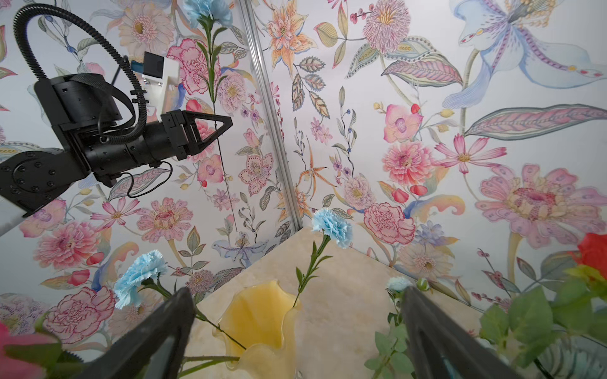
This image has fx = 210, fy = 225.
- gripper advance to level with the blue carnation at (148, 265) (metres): 0.15
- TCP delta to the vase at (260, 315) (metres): left 0.07, down 0.32, forward 0.20
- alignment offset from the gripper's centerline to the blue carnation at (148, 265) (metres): left 0.21, down 0.14
